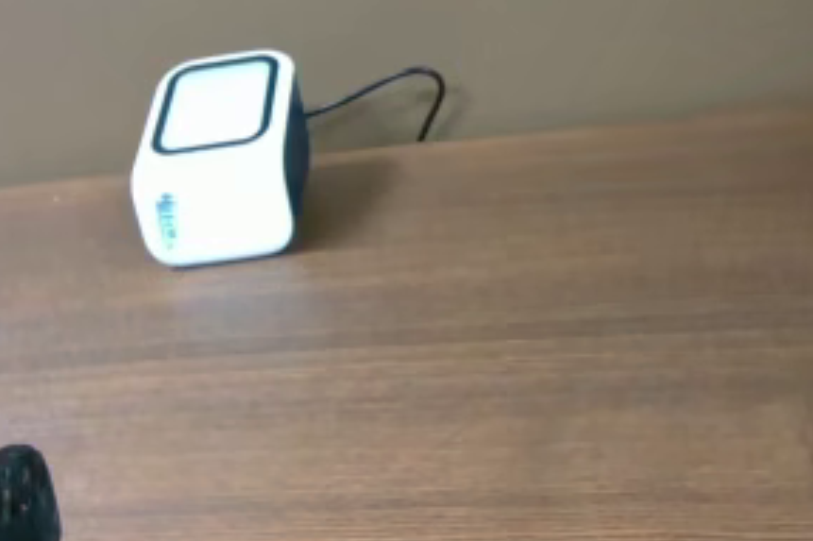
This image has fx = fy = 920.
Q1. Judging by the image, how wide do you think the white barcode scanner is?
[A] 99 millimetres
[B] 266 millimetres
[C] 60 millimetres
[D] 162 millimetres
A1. A

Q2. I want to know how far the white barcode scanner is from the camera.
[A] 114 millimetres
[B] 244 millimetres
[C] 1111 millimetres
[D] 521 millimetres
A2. D

